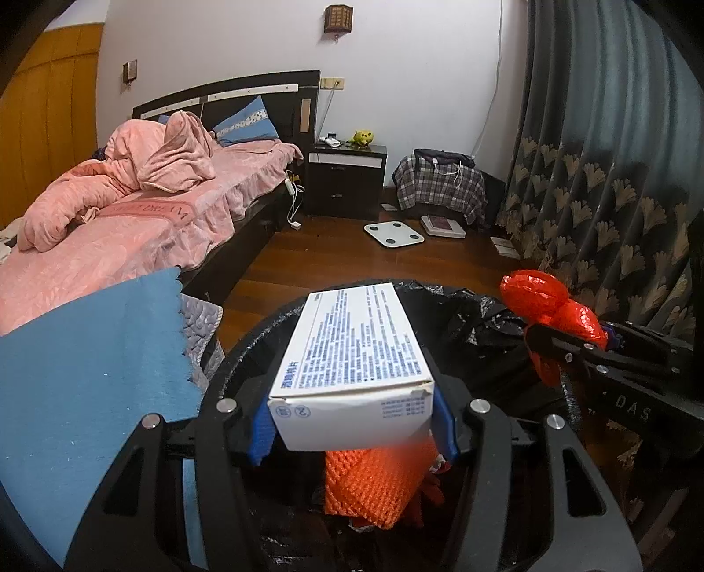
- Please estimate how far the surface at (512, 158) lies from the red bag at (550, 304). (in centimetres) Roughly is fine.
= 188
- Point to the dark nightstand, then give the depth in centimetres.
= (348, 176), 158 cm
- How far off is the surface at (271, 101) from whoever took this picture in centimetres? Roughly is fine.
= 156
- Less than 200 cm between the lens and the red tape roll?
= Not in the image
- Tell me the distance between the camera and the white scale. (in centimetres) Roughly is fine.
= 163
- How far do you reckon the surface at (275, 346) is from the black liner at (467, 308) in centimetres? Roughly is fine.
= 21
